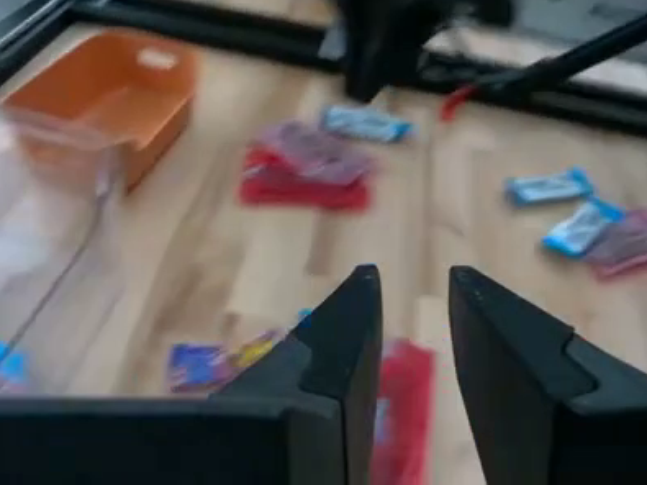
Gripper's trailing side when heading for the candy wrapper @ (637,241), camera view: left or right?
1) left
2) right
1
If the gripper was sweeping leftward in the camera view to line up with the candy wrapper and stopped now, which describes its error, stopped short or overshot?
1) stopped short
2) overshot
2
